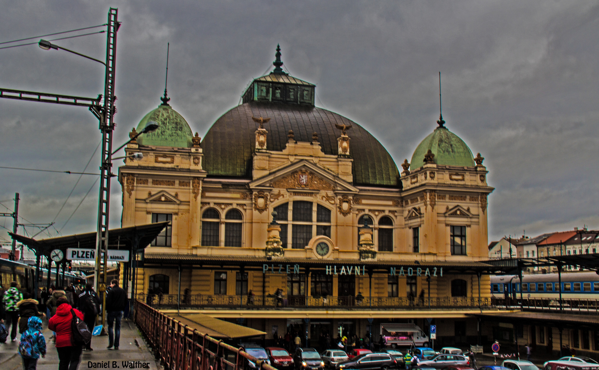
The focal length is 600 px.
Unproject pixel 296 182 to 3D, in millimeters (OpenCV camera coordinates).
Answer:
(-219, -190, 51094)

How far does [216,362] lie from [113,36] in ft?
61.3

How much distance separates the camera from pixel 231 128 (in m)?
54.5

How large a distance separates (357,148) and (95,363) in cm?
4412

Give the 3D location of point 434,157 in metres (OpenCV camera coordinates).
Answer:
(11.94, -2.48, 53.19)

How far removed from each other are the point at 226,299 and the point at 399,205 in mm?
19482

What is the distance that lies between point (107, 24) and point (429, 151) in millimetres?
34309

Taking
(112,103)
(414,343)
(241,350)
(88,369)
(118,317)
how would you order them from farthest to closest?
(414,343), (112,103), (118,317), (88,369), (241,350)

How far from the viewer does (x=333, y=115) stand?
59.1 metres

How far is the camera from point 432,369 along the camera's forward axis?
107 feet

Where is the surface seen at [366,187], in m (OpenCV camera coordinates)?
(6.08, 0.26, 54.09)

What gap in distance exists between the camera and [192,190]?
48.1 meters

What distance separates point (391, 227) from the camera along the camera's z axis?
2169 inches

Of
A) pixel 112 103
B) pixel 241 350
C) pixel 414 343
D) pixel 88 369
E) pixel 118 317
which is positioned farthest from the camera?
pixel 414 343

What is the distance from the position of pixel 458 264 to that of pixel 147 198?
1006 inches

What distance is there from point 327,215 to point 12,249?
2966cm

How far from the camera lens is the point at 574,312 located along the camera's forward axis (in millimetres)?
44812

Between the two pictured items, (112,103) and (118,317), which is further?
(112,103)

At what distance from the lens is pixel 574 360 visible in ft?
111

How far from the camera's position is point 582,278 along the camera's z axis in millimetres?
56125

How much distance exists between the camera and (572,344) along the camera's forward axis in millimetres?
43062

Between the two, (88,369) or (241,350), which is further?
(88,369)

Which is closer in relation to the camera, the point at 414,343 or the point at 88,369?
the point at 88,369
